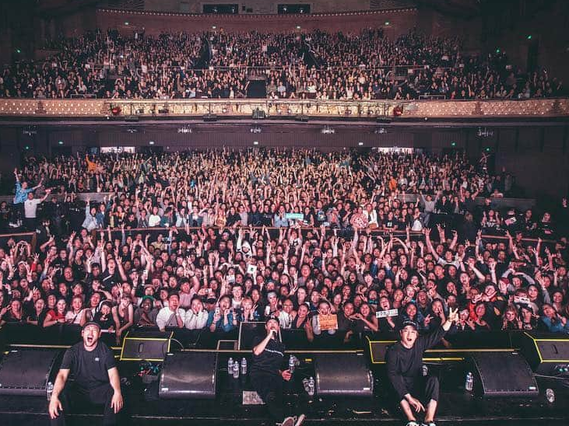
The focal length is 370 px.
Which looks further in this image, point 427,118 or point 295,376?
point 427,118

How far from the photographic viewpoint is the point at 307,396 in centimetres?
480

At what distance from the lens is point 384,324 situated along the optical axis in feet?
20.2

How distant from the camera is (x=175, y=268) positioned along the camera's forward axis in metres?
7.63

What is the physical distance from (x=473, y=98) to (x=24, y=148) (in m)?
19.7

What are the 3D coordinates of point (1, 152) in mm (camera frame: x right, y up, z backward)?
(-12365, 2638, -14953)

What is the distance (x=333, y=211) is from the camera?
1028 centimetres

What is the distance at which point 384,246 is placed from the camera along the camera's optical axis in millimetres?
8870

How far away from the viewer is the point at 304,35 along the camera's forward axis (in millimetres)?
19961

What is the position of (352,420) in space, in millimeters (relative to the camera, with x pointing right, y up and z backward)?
(761, -2395, -4467)

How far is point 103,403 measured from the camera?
427cm

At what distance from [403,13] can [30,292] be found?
2218 centimetres

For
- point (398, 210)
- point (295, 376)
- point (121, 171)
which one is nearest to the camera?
point (295, 376)

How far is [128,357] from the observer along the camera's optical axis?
5.02 m

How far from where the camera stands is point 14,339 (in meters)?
5.13

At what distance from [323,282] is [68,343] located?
407 cm

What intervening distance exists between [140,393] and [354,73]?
1558 cm

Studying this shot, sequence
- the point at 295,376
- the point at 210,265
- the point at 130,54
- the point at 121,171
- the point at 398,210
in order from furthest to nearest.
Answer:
the point at 130,54, the point at 121,171, the point at 398,210, the point at 210,265, the point at 295,376

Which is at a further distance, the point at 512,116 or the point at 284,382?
the point at 512,116

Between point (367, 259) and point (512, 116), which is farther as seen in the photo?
point (512, 116)

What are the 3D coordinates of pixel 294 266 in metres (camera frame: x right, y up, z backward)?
(0.18, -1.14, -8.07)

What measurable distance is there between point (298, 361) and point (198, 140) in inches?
641

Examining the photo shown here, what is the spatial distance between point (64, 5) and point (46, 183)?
10596 millimetres
